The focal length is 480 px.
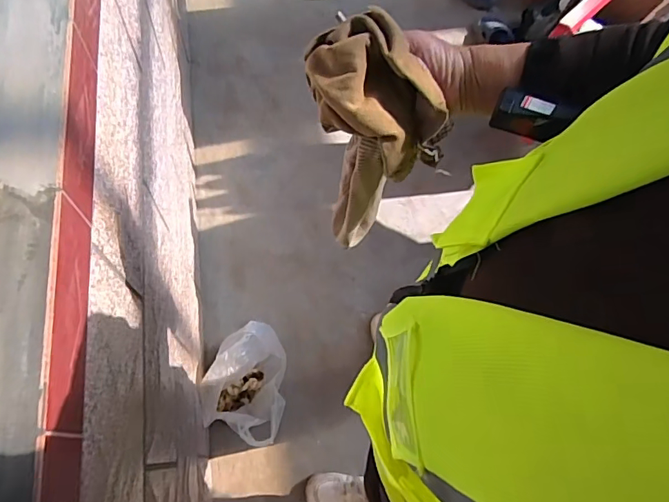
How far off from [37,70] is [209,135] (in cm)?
113.5

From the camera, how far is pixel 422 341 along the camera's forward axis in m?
0.30

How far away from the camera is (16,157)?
41.1 centimetres

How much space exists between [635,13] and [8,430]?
5.835 ft

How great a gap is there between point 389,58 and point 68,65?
316 millimetres

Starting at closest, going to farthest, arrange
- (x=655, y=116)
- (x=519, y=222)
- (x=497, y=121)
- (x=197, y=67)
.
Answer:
(x=655, y=116)
(x=519, y=222)
(x=497, y=121)
(x=197, y=67)

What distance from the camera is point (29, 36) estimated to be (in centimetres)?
47.3

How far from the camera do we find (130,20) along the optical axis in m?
0.76

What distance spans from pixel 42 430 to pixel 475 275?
318 mm

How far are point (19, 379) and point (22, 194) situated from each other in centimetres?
15.9

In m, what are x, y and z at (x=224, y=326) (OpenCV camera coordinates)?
(-0.306, 0.208, 1.313)

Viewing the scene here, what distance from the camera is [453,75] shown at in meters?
0.44

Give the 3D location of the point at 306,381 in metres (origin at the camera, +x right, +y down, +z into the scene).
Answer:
(-0.076, 0.351, 1.294)

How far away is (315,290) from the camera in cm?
138.2

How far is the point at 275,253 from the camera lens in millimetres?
1420

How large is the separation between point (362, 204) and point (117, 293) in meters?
0.30

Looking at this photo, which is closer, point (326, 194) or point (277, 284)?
point (277, 284)

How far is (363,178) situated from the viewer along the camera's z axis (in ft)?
1.62

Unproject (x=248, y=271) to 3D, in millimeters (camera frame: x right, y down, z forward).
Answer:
(-249, 61, 1376)

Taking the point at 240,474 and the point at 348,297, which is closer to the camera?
the point at 240,474

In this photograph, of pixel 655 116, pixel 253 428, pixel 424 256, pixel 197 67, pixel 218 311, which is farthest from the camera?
pixel 197 67

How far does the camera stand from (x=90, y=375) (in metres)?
0.43

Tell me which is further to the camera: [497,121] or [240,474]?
[240,474]
